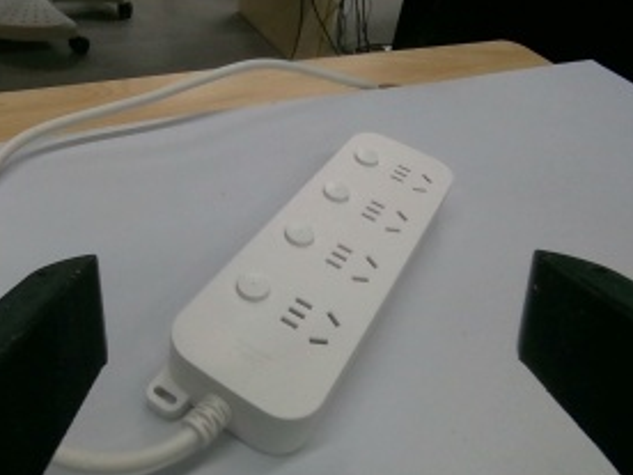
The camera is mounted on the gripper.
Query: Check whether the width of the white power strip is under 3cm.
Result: No
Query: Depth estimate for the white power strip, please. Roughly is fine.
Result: 22cm
